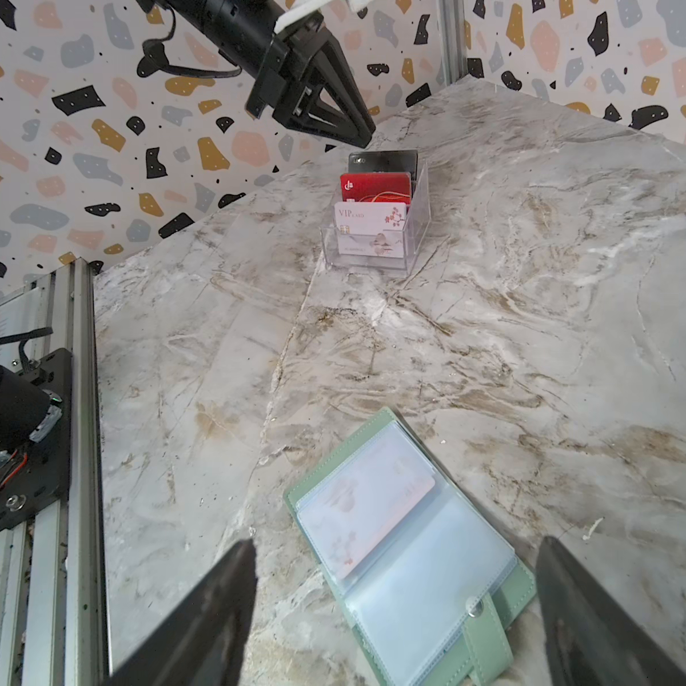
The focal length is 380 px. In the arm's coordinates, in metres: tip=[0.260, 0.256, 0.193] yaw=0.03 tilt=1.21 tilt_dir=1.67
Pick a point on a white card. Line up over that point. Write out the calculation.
White card: pixel (369, 223)
Where the gripper would land: (450, 641)
Error right in the picture ≈ -0.051 m
Error up in the picture ≈ 0.349 m
Picture right, in the arm's axes = (cos(yaw), sin(yaw)) = (cos(0.03), sin(0.03)) = (1.000, 0.030)
Picture up, in the arm's axes = (-sin(yaw), cos(yaw)) = (-0.030, 1.000)
Move = error right × picture right + error up × picture up = -0.051 × (1.000, 0.030) + 0.349 × (-0.030, 1.000) = (-0.061, 0.347) m
Target = tip + move = (0.260, 0.256) + (-0.061, 0.347) = (0.199, 0.603) m
Distance to move = √((-0.061)² + 0.347²) = 0.352 m
Lined up before the move (within 0.02 m)? 0.352 ≥ 0.02, so no
